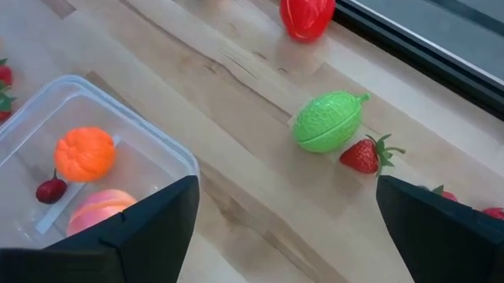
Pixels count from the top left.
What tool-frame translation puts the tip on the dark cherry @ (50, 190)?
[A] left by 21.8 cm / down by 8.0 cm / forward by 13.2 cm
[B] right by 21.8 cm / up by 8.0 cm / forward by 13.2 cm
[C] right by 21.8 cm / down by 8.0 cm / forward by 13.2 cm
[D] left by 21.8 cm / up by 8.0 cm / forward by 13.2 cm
[A]
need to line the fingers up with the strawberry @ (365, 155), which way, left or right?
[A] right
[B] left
[A]
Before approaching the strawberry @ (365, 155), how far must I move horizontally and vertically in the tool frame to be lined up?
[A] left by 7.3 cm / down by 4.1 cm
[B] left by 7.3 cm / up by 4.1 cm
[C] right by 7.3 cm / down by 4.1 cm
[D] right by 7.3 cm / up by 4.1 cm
[C]
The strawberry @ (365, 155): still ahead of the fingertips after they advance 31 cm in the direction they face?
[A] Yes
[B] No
[B]
